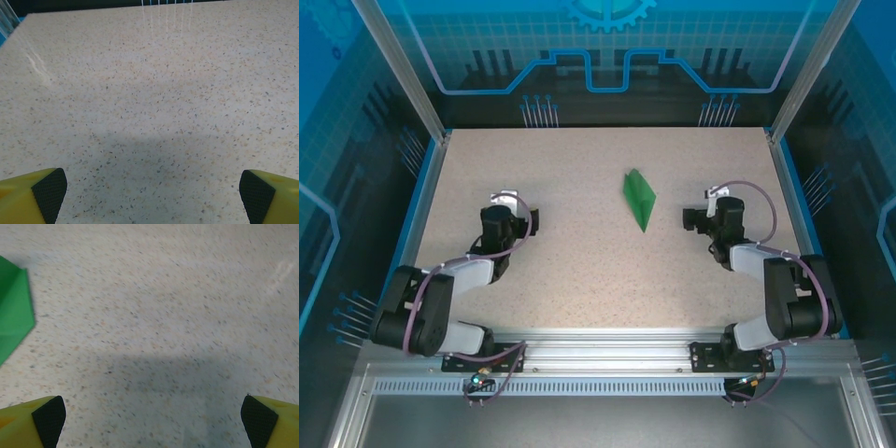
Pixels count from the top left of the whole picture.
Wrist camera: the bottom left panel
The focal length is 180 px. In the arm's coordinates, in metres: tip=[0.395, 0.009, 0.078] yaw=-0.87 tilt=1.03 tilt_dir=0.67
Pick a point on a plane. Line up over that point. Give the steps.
Plane: at (14, 313)
Going straight down, the gripper lands at: (149, 423)
Gap right in the picture ≈ -0.151 m
Gap up in the picture ≈ 0.111 m
Picture right, in the arm's axes = (cos(yaw), sin(yaw)) = (cos(-0.87), sin(-0.87)) = (0.645, -0.764)
Picture up, in the arm's axes = (-sin(yaw), cos(yaw)) = (0.764, 0.645)
Move = gap right × picture right + gap up × picture up = -0.151 × (0.645, -0.764) + 0.111 × (0.764, 0.645) = (-0.013, 0.187) m
New position = tip + move = (0.395, 0.009) + (-0.013, 0.187) = (0.382, 0.196) m
Length of the move = √((-0.013)² + 0.187²) = 0.187 m
Lined up before the move (within 0.02 m)? 0.187 ≥ 0.02, so no
